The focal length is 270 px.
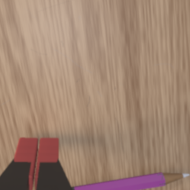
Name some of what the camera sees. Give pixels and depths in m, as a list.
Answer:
- pencil (101, 188): 0.154 m

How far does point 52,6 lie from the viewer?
4.82 inches

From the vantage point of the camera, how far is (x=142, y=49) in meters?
0.14

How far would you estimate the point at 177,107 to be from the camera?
0.15 meters

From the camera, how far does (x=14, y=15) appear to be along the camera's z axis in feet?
0.40
